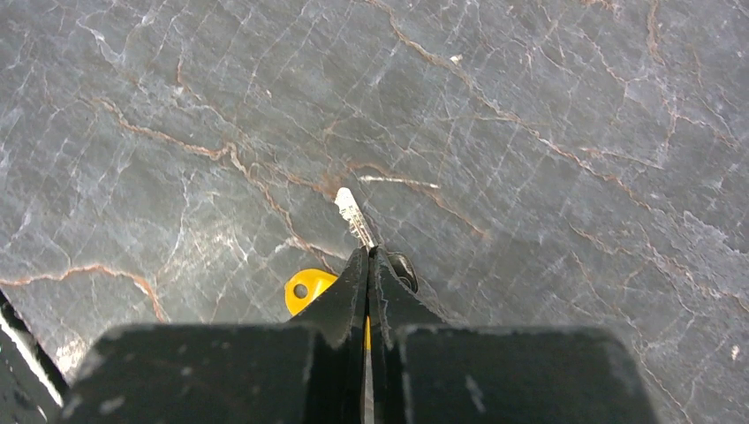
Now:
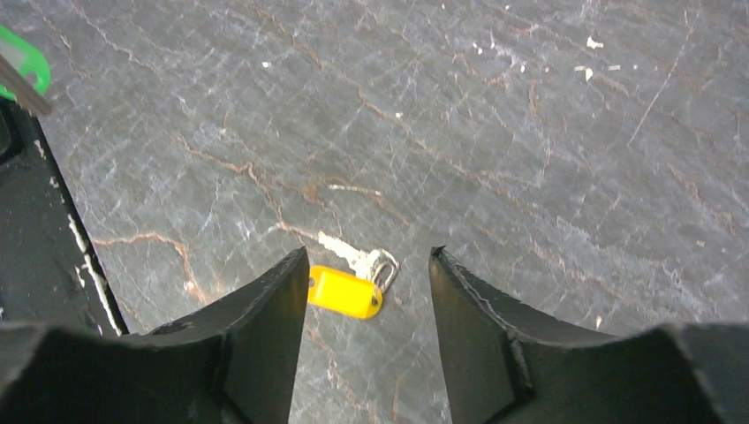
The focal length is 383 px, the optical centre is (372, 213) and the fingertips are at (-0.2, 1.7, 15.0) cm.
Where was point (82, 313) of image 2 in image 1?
[8, 390]
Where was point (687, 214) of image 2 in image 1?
out of view
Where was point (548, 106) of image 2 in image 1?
[675, 40]
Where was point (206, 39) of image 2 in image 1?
out of view
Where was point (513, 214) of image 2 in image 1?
[625, 210]
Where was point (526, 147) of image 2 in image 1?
[643, 108]
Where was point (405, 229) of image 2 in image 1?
[477, 238]
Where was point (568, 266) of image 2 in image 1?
[698, 280]
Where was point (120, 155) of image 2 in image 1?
[11, 138]
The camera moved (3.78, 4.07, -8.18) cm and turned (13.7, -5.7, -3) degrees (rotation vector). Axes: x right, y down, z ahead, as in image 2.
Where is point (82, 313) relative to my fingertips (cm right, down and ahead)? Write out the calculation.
Match in image 1: (8, 390)
Lens distortion: small
With the camera's turn undone = (8, 390) rotated by (-13.7, 5.7, 3) degrees = (20, 473)
Disparity in y = 473 - 313 = 160 px
Pixels from centre = 473 - 213 = 260 px
Depth = (focal length · move down - pixels from centre · move ahead) / disparity = (383 · 4.07 - 260 · (-8.18)) / 160 = (1558.81 - (-2126.8)) / 160 = 3685.61 / 160 = 23.0 cm
Right of the camera ≈ -17.6 cm
Down from the camera ≈ 6.1 cm
Offset = (right, down, depth) - fingertips = (-17.6, 6.1, 23.0) - (-0.2, 1.7, 15.0) = (-17.4, 4.4, 8.0) cm
If I closed now, would that point be between the fingertips? no
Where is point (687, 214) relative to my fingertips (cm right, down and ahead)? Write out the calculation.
Match in image 1: out of view, so can't triangulate
Depth ≈ 21.8 cm
Right of the camera ≈ 18.2 cm
Down from the camera ≈ 0.1 cm
Offset = (right, down, depth) - fingertips = (18.2, 0.1, 21.8) - (-0.2, 1.7, 15.0) = (18.4, -1.6, 6.8) cm
If I closed now, would that point be between the fingertips? no
